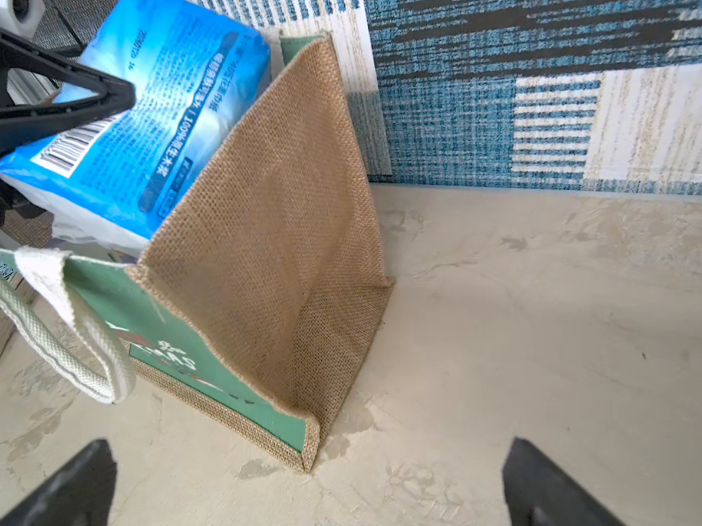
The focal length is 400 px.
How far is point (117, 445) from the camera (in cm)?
37.7
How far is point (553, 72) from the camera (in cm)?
37.1
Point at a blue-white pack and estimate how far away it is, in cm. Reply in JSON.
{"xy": [110, 173], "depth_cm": 20.0}
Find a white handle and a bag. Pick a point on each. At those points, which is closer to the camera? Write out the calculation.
White handle: at (39, 264), depth ≈ 17.9 cm
Bag: at (243, 313), depth ≈ 22.6 cm
Comparison: 17.9 < 22.6
Answer: white handle
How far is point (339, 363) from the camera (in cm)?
33.6
